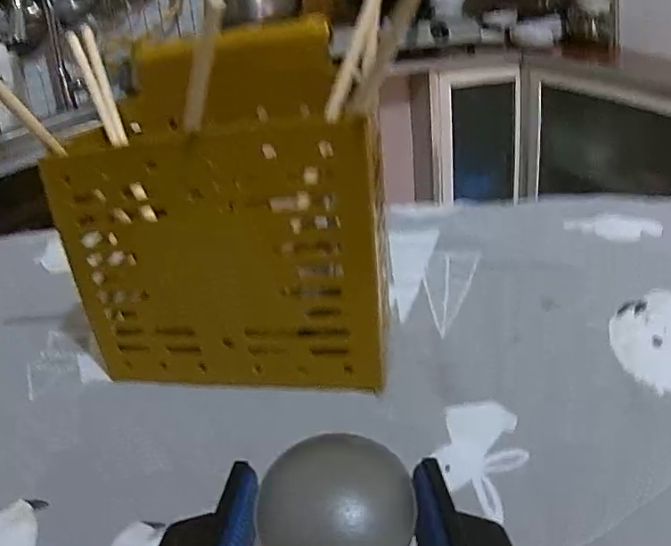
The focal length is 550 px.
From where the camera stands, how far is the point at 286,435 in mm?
234

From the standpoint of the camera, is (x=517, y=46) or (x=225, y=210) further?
(x=517, y=46)

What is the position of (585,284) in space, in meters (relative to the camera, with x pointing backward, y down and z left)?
(-0.313, 0.004, -0.153)

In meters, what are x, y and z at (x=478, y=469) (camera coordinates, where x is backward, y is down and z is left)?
(-0.206, 0.078, -0.058)

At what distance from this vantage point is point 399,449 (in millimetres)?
220

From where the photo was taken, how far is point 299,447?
125mm

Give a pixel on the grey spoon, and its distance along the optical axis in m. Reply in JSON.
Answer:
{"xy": [335, 513], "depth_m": 0.108}

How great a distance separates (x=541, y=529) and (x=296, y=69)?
23.6 cm

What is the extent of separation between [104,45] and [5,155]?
0.584 m

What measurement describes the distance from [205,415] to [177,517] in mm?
61

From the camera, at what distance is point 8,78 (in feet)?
4.015

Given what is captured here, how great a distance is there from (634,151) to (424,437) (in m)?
1.258

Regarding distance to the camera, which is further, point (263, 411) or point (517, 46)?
point (517, 46)

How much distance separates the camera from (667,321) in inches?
10.78

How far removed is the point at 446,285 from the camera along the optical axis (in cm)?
32.6

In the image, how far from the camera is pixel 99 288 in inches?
9.99

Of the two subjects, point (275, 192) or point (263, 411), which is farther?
point (263, 411)

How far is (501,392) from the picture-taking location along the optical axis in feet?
0.800
